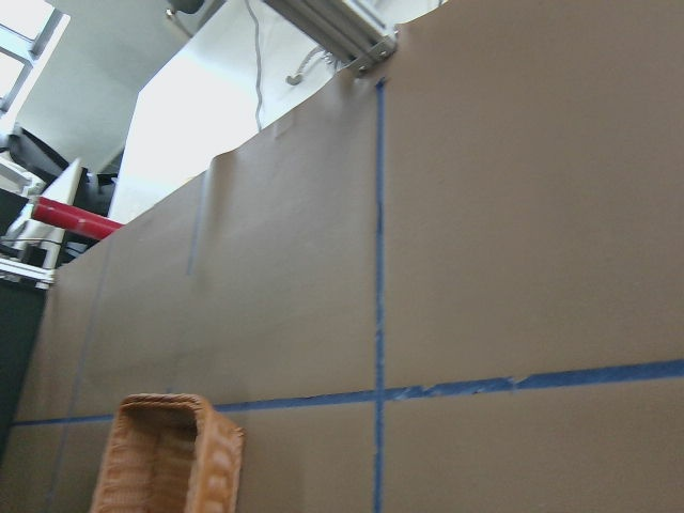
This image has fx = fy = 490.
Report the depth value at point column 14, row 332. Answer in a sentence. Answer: From the lens, point column 14, row 332 is about 1298 mm away.
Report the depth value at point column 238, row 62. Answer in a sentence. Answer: From the lens, point column 238, row 62 is about 1182 mm away.
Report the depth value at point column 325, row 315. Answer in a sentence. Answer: From the lens, point column 325, row 315 is about 519 mm away.
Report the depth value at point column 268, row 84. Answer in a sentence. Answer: From the lens, point column 268, row 84 is about 1016 mm away.
